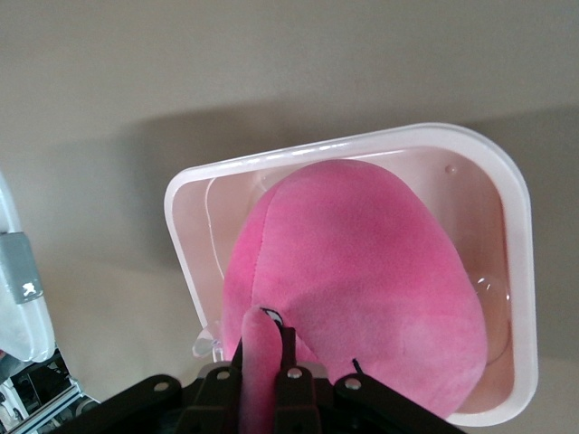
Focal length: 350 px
Report the point-to-point distance between the spot at pixel column 508, row 111 and the spot at pixel column 331, row 39. Answer in centimeters.
18 cm
Report the point-to-point distance between the spot at pixel column 46, row 120 and the spot at pixel column 301, row 65. Answer in centimeters.
61 cm
Report the point-to-point distance between the spot at pixel column 520, row 126 and the spot at pixel column 481, row 268. Answer in centimeters.
14 cm
